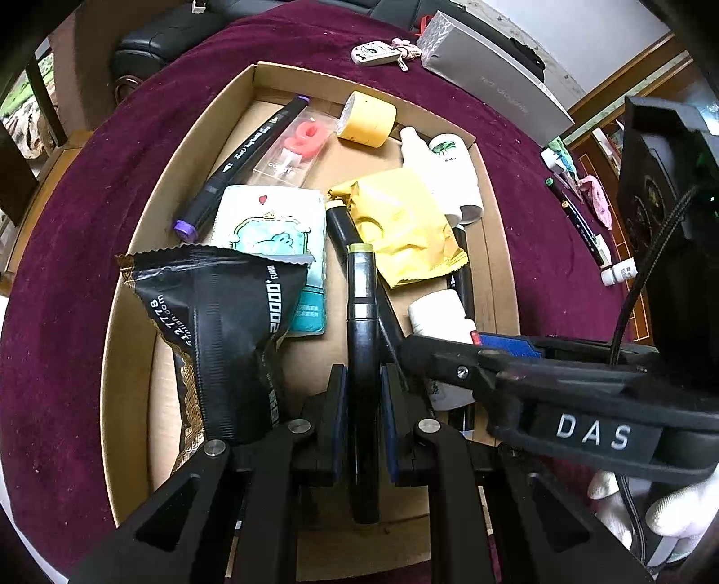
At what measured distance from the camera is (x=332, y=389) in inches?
3.96

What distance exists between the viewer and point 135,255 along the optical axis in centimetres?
7.1

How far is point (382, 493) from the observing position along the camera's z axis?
0.125 metres

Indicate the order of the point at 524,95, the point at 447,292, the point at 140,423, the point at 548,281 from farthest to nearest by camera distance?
the point at 524,95 > the point at 548,281 > the point at 447,292 > the point at 140,423

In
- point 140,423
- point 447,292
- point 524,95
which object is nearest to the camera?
point 140,423

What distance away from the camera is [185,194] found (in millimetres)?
120

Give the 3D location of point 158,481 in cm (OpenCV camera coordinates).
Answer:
(-10.1, 8.9, 8.8)

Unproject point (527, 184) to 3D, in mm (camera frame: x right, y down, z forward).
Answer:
(232, -166, 305)

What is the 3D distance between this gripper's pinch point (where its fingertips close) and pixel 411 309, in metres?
0.046

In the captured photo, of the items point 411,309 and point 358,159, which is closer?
point 411,309

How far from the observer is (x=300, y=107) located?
0.165 meters

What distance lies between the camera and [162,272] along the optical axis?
72 millimetres

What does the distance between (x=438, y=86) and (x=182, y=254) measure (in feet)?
1.352

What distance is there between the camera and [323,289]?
0.128 meters

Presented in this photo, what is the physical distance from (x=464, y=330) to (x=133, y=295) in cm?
15.9

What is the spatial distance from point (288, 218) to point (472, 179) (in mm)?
147

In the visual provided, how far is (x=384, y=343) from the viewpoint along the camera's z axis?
0.137 meters

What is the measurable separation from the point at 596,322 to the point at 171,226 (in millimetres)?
486

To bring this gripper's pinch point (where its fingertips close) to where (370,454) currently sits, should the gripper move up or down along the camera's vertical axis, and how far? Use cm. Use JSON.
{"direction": "down", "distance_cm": 3.4}

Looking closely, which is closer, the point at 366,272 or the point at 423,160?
the point at 366,272

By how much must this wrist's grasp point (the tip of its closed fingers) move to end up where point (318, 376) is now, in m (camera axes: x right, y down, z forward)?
(-0.021, 0.001, 0.003)

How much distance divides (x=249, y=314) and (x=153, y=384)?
0.261 feet

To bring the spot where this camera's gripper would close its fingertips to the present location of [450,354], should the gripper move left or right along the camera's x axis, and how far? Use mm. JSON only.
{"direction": "right", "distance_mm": 36}

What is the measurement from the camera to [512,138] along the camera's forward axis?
347mm

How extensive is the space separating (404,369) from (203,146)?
0.169 m

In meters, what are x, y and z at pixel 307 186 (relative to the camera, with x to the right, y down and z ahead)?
(-0.034, -0.076, 0.164)

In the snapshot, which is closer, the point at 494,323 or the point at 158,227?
the point at 158,227
